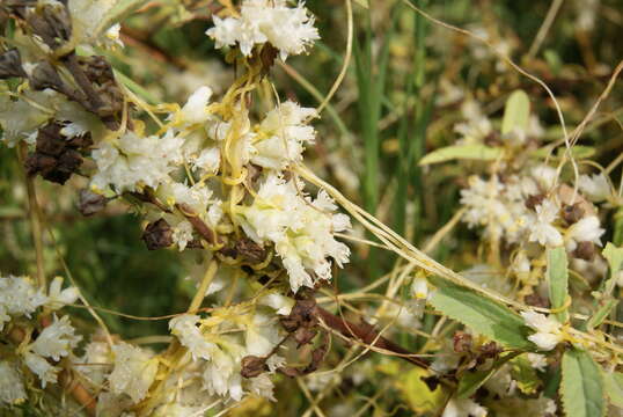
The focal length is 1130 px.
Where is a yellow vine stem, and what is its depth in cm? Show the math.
Location: (398, 241)
Endpoints: (294, 169), (526, 308)
Apparent size = sqrt((526 - 294)^2 + (308 - 169)^2) = 270 px
Real size ≈ 3.6 cm
Distance from the camera = focal length * real size / apparent size = 1130 * 3.6 / 270 = 15.1 cm
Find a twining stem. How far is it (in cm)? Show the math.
Location: (34, 219)
Endpoints: (22, 141), (44, 287)
Apparent size = sqrt((44 - 22)^2 + (287 - 141)^2) = 148 px
Real size ≈ 2.0 cm
Distance from the camera = focal length * real size / apparent size = 1130 * 2.0 / 148 = 15.3 cm
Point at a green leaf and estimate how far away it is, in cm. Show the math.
Location: (481, 314)
Endpoints: (430, 280), (533, 344)
Apparent size = sqrt((533 - 430)^2 + (344 - 280)^2) = 121 px
Real size ≈ 1.6 cm
Distance from the camera = focal length * real size / apparent size = 1130 * 1.6 / 121 = 14.9 cm
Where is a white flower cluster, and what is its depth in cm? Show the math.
Location: (520, 217)
Endpoints: (461, 192), (601, 234)
Apparent size = sqrt((601 - 461)^2 + (234 - 192)^2) = 146 px
Real size ≈ 2.3 cm
Distance from the camera = focal length * real size / apparent size = 1130 * 2.3 / 146 = 17.8 cm
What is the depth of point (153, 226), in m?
0.140
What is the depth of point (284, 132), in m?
0.142
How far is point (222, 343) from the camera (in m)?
0.145
